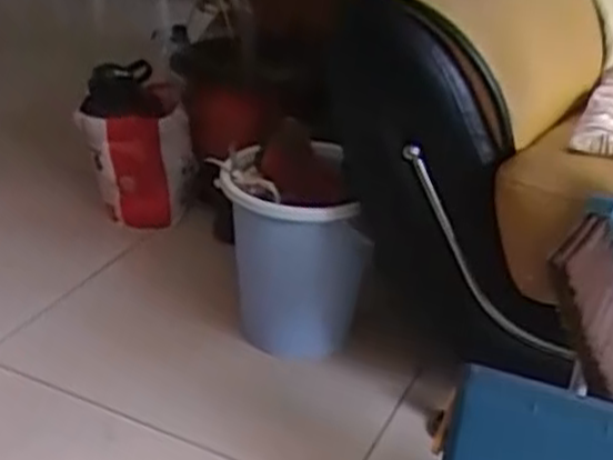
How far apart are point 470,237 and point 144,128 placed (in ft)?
2.506

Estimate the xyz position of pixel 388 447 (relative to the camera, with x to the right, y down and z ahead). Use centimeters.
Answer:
(10.5, 27.9, 110.9)

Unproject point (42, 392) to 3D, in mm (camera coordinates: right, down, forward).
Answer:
(-382, 236, 1237)

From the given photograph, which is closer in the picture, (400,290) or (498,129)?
(498,129)

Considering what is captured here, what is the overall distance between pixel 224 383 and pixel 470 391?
16.24 inches

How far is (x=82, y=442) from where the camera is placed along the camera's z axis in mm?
1167

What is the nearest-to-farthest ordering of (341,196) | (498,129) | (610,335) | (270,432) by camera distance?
(610,335)
(498,129)
(270,432)
(341,196)

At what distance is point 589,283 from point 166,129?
103.6 cm

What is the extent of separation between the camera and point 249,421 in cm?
116.0

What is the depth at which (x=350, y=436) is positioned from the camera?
3.675 feet

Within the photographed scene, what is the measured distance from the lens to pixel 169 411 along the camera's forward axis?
3.923 feet

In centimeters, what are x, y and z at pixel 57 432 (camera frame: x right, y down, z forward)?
(-34.7, 28.2, 118.7)

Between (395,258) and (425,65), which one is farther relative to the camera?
(395,258)

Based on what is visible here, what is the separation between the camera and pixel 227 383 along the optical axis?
1.230m

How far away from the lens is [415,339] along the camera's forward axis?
1248 millimetres

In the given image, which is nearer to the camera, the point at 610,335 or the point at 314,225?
the point at 610,335

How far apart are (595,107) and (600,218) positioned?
301mm

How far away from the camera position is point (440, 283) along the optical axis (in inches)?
45.00

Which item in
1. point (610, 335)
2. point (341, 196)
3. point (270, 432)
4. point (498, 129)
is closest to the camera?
point (610, 335)

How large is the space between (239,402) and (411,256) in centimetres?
31.1

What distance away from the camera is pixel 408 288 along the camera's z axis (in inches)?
47.59

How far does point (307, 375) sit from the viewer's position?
1.257m

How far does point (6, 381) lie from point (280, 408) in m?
0.418
